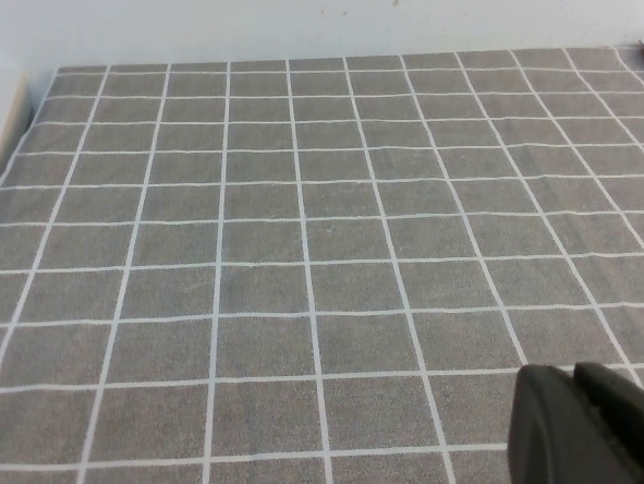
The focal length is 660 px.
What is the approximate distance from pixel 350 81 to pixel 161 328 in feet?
0.97

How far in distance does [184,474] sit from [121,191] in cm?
20.7

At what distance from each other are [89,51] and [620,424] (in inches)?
21.09

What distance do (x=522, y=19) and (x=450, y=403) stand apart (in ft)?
1.32

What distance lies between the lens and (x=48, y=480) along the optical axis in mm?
263

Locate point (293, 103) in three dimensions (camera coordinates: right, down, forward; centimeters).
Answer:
(-2.2, -10.8, 51.1)

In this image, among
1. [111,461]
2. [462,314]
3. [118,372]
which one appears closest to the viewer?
[111,461]

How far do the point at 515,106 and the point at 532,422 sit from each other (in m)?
0.45

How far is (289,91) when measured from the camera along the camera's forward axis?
525mm

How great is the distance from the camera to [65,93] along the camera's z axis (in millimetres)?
510

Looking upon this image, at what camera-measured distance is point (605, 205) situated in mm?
421

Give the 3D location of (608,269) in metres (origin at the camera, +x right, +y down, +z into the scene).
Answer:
(0.160, 0.016, 0.374)

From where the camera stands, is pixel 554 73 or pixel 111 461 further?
pixel 554 73

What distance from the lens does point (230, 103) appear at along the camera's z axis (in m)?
0.51

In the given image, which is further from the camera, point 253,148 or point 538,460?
point 253,148

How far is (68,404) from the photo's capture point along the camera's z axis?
0.29 meters

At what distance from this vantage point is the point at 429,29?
0.57 meters

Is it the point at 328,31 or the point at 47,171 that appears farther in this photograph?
the point at 328,31

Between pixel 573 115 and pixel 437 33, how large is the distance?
13.9cm

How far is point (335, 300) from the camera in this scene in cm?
34.7

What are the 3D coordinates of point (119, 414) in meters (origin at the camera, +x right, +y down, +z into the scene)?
(-0.089, 0.076, 0.287)

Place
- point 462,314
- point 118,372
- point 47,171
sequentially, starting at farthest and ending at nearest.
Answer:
point 47,171 > point 462,314 > point 118,372

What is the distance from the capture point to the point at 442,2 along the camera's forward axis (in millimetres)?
556
